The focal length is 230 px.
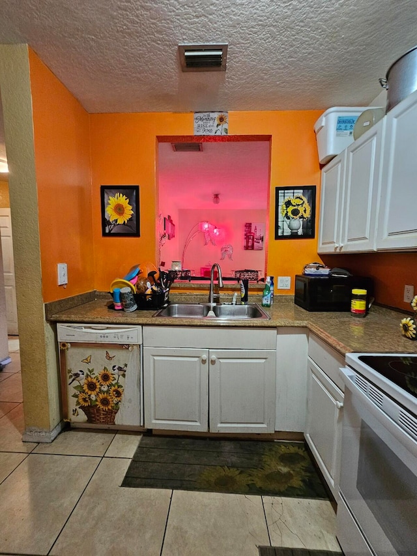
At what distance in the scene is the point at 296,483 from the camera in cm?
127

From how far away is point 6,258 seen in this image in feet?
11.3

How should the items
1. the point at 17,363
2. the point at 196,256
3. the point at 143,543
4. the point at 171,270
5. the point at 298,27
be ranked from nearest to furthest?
the point at 143,543 → the point at 298,27 → the point at 171,270 → the point at 17,363 → the point at 196,256

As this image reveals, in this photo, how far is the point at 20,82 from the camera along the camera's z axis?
4.41 ft

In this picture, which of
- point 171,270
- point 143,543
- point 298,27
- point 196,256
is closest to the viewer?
point 143,543

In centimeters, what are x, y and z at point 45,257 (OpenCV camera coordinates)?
(-105, -13, 149)

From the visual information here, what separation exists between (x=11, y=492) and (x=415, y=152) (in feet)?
8.52

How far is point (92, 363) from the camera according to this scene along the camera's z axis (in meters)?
1.56

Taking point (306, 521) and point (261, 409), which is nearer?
point (306, 521)

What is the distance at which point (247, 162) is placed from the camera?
296cm

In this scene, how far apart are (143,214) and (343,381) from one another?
1.82m

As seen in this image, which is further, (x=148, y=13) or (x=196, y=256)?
(x=196, y=256)

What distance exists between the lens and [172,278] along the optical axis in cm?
194

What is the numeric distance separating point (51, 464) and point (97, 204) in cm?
187

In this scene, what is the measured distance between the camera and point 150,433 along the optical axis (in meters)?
1.61

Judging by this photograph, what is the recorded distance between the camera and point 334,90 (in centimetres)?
163

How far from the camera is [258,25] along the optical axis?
46.6 inches

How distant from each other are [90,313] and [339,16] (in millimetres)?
2177

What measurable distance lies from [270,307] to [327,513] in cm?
116

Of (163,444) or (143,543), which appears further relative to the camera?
(163,444)

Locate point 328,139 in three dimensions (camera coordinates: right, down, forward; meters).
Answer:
(0.87, -1.01, 1.69)

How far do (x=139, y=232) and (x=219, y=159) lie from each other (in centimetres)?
160

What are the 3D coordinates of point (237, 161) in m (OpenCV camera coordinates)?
(0.37, -1.48, 2.93)
